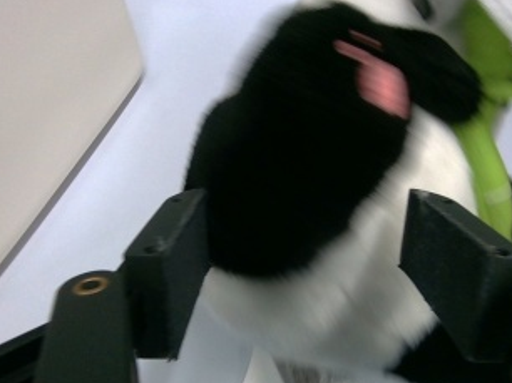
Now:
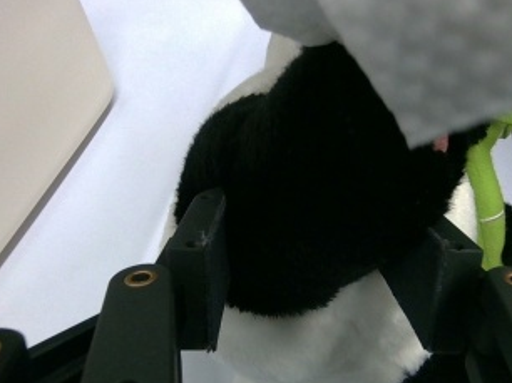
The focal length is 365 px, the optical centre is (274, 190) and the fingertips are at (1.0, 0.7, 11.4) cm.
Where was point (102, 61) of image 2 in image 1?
[135, 37]
